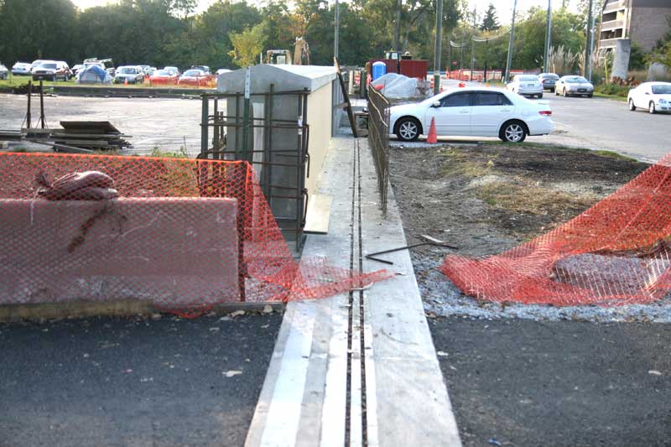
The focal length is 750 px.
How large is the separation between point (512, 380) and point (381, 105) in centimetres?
816

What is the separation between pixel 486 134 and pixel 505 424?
54.9ft

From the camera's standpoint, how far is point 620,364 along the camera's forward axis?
16.7 feet

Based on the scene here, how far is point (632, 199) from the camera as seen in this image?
399 inches

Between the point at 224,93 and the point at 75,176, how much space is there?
2902 millimetres

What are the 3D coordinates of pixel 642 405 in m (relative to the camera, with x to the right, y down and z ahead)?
(1.83, 1.09, 4.48)

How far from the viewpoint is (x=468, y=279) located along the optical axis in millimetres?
6828

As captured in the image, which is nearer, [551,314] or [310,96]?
[551,314]

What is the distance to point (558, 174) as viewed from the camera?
13820 mm

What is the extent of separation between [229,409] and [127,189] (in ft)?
13.1

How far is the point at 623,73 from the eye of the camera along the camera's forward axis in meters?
66.7

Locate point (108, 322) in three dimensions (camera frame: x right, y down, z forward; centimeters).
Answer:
(-173, 75, 570)

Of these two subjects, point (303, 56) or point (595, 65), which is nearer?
point (303, 56)

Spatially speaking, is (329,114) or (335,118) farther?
(335,118)

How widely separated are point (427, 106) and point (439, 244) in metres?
12.6

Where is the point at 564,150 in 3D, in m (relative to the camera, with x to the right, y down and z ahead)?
(5.42, -1.73, 17.78)

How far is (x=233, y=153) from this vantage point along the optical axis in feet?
28.2

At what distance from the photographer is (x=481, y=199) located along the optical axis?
1134 centimetres

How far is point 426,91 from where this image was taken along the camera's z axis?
40531 mm

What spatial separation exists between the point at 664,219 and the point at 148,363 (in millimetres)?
6158

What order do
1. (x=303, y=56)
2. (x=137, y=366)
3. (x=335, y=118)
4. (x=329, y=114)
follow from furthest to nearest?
(x=303, y=56)
(x=335, y=118)
(x=329, y=114)
(x=137, y=366)

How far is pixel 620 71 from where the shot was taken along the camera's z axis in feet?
219

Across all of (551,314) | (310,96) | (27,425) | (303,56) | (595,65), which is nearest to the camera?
(27,425)
